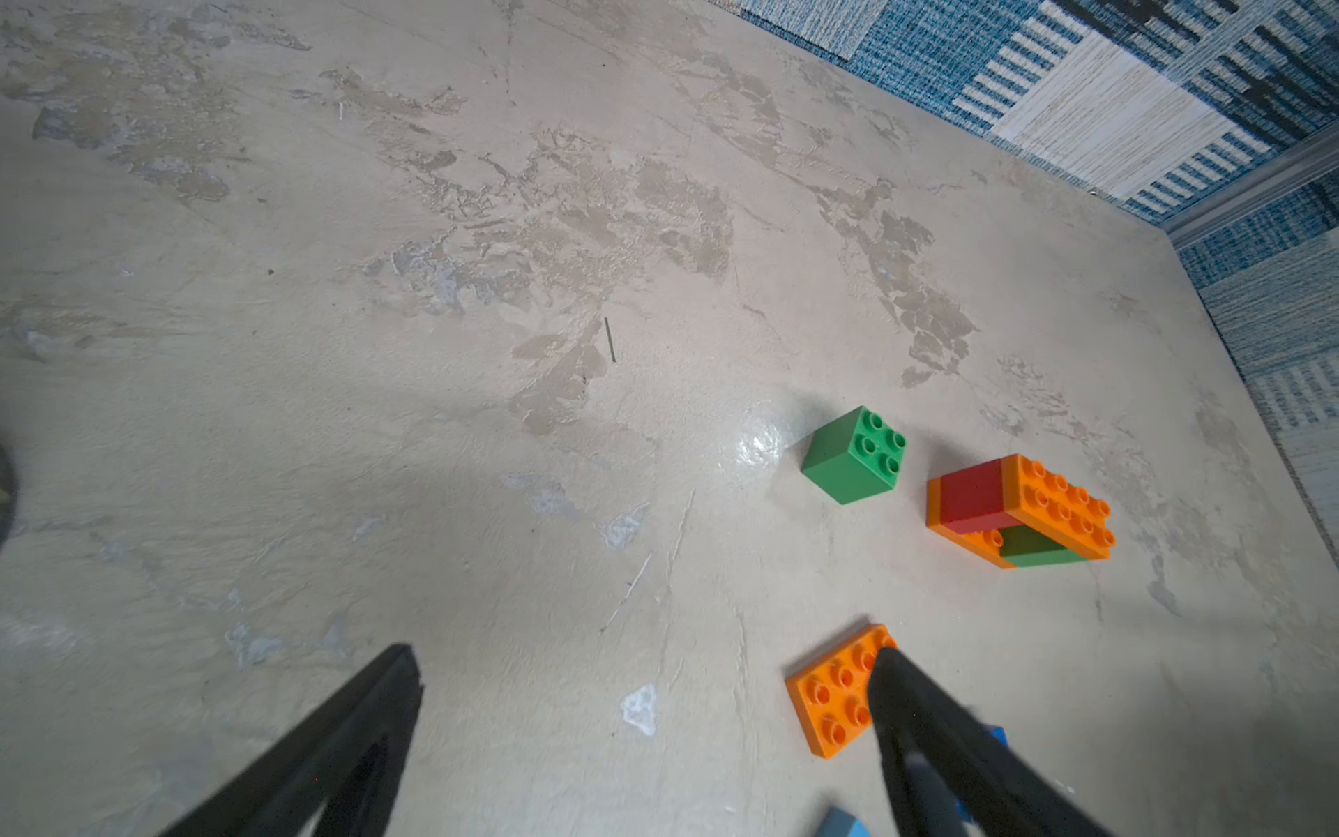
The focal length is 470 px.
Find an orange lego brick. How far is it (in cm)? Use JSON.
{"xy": [825, 690], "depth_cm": 21.4}
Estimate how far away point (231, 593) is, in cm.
16.5
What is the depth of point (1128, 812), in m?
0.261
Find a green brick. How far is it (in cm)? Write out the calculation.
Pixel: (853, 460)
Edge pixels: (820, 427), (893, 487)
Size in pixels = sqrt((893 - 820)^2 + (487 - 427)^2) = 94 px
Actual size ≈ 4.9 cm
Distance from the camera = focal length * actual size / size in pixels = 470 * 4.9 / 94 = 24.5 cm
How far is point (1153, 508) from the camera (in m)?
0.379
